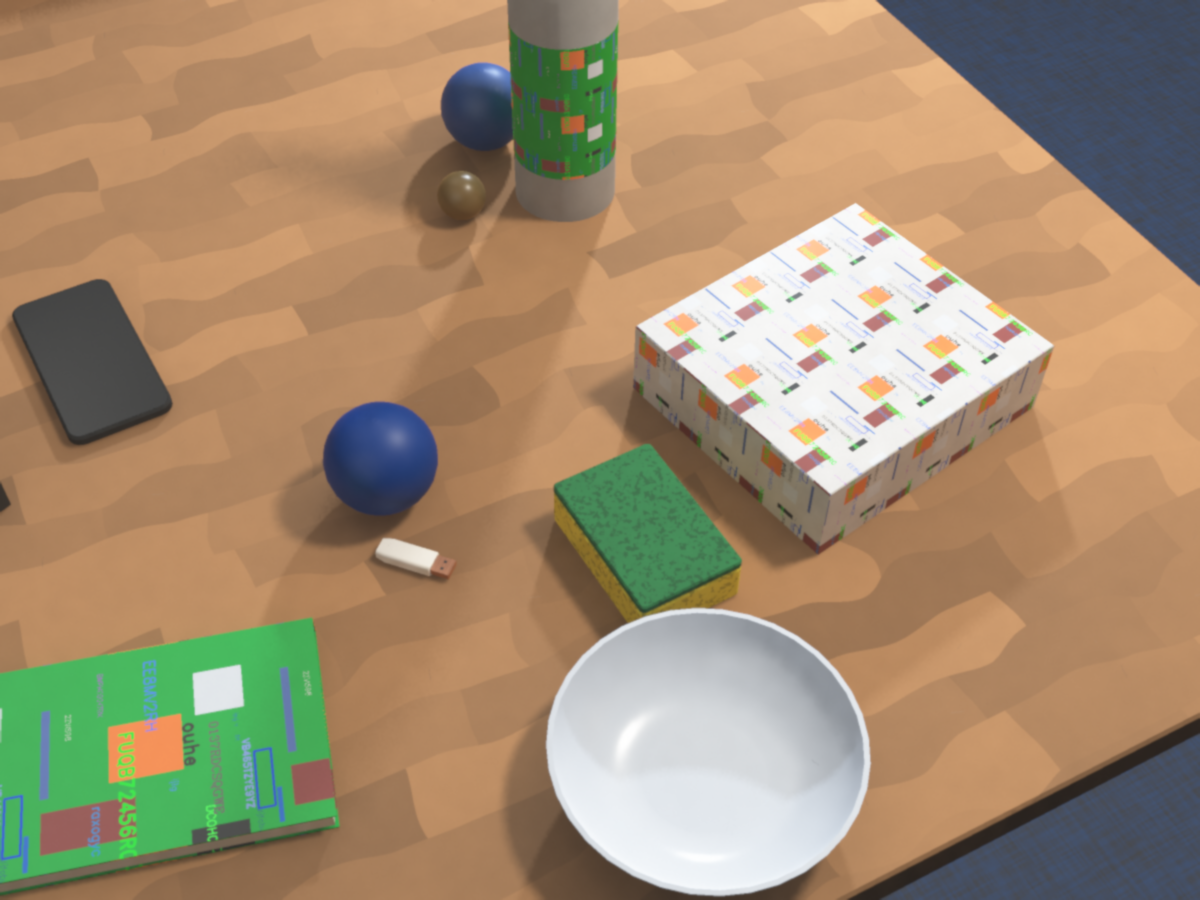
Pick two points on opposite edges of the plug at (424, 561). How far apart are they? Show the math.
True size ≈ 4.8 cm
Endpoints: (378, 547), (453, 570)
Size in pixels = √((453 − 378)² + (570 − 547)²) = 78 px
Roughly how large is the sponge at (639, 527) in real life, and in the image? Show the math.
True size ≈ 10.9 cm
Endpoints: (596, 466), (696, 607)
Size in pixels = √((696 − 596)² + (607 − 466)²) = 173 px
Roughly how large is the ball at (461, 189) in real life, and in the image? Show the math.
True size ≈ 3.5 cm
Endpoints: (461, 171), (461, 219)
Size in pixels = 219 − 171 = 48 px
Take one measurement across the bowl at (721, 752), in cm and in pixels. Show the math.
True size ≈ 16.8 cm
Endpoints: (547, 736), (869, 767)
Size in pixels = √((869 − 547)² + (767 − 736)²) = 323 px
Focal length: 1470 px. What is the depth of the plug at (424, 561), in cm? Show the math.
Depth = focal length × true size / size in pixels = 1470 × 4.8 / 78 = 90.5 cm
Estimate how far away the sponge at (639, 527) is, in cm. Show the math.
Depth = focal length × true size / size in pixels = 1470 × 10.9 / 173 = 92.6 cm
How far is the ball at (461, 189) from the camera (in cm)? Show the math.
Depth = focal length × true size / size in pixels = 1470 × 3.5 / 48 = 107.2 cm
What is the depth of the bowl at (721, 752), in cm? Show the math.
Depth = focal length × true size / size in pixels = 1470 × 16.8 / 323 = 76.5 cm
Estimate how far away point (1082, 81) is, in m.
2.668
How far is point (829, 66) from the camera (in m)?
1.235
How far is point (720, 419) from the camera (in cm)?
91.6
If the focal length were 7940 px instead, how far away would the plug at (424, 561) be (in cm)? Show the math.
Depth = focal length × true size / size in pixels = 7940 × 4.8 / 78 = 488.6 cm
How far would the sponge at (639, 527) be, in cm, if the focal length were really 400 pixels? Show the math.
Depth = focal length × true size / size in pixels = 400 × 10.9 / 173 = 25.2 cm
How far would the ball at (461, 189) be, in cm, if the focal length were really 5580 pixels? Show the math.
Depth = focal length × true size / size in pixels = 5580 × 3.5 / 48 = 406.9 cm
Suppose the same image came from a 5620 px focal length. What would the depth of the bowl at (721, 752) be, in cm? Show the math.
Depth = focal length × true size / size in pixels = 5620 × 16.8 / 323 = 292.3 cm
